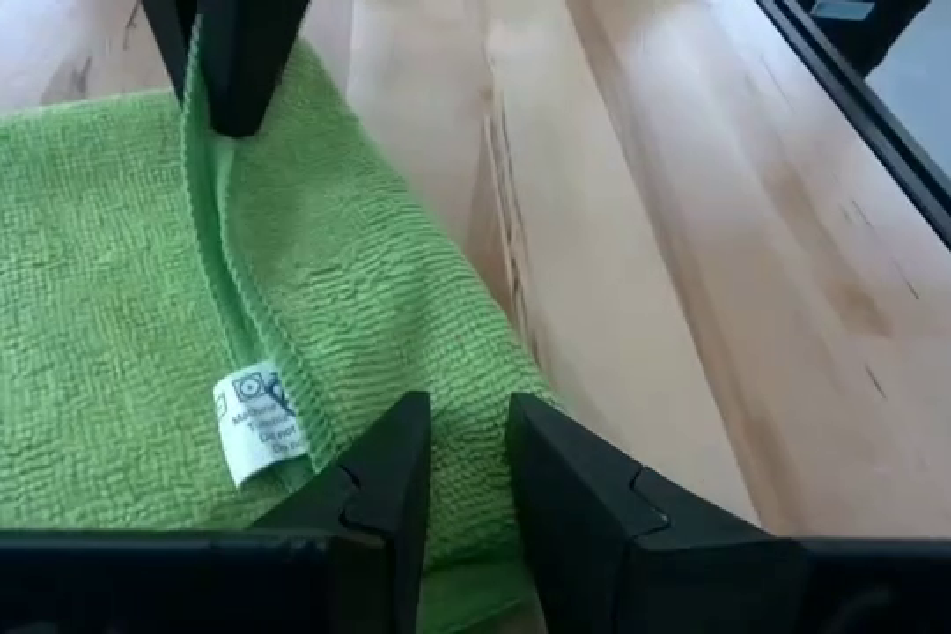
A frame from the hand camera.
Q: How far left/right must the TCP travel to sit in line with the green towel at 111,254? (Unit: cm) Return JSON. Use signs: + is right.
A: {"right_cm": -8.4}
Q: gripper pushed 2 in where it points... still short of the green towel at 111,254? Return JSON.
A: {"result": false}
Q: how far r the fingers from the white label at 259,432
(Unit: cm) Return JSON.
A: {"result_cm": 4.2}
